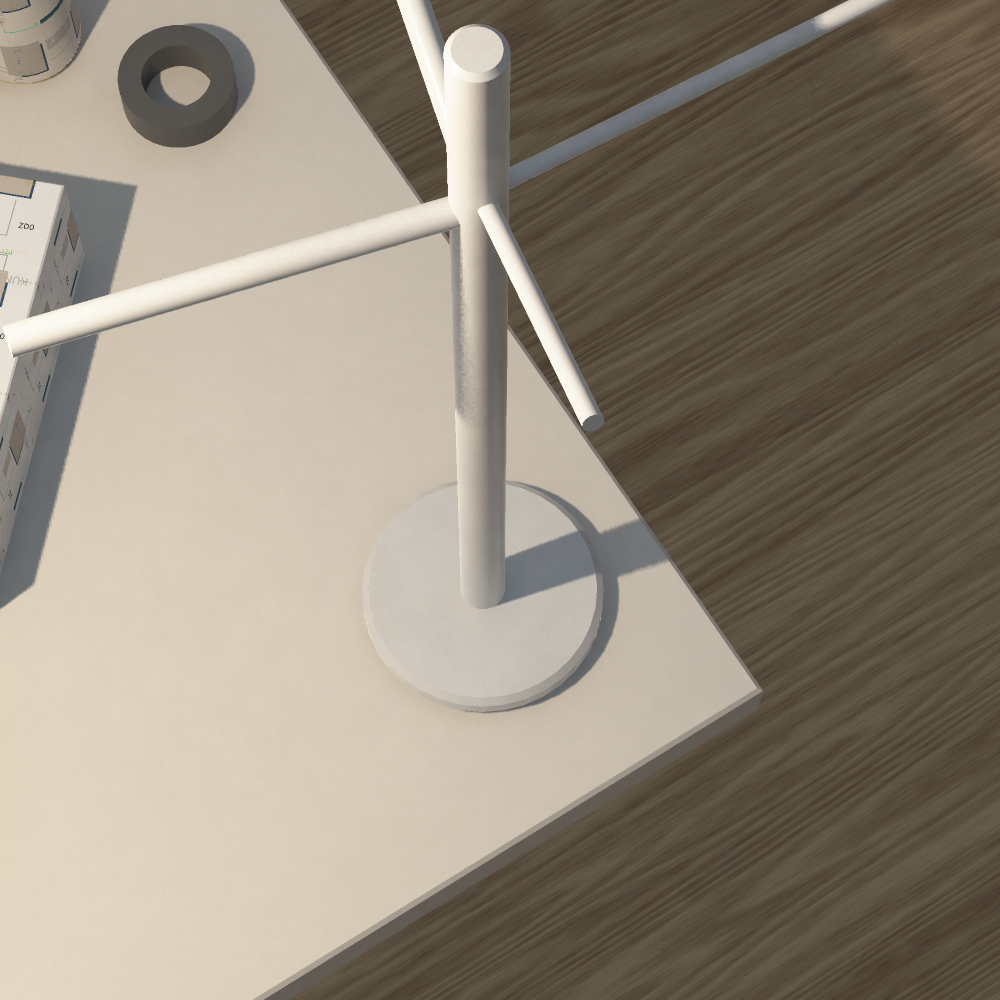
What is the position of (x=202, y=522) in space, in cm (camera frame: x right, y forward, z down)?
(-13.0, 128.6, 1.0)

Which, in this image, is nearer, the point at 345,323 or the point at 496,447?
the point at 496,447

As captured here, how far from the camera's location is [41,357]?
1282 millimetres

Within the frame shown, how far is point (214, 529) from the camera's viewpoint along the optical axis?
128.5cm

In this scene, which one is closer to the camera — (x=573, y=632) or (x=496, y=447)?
(x=496, y=447)

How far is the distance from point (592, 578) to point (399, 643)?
0.088 m

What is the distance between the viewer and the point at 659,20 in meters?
2.353

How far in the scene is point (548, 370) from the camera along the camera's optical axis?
2243mm

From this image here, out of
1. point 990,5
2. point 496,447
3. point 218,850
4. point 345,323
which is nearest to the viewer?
point 496,447

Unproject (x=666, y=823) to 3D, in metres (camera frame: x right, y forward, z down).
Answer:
(0.120, 2.116, 0.233)

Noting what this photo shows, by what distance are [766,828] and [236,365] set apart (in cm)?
90.9

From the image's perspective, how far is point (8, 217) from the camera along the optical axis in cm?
126.2

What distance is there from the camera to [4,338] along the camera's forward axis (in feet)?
4.073

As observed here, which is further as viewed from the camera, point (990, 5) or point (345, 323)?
point (990, 5)

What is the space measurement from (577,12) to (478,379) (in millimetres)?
1376

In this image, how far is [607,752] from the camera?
1.249 meters

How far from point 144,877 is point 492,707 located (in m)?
0.163

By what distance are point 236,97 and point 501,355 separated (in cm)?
38.7

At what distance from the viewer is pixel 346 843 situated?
4.051 feet

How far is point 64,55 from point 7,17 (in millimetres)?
55

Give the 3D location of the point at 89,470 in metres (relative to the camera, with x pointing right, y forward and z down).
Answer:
(-0.181, 1.295, -0.013)

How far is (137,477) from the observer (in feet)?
4.245

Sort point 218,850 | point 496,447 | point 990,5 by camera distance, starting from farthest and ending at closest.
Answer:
point 990,5 > point 218,850 > point 496,447
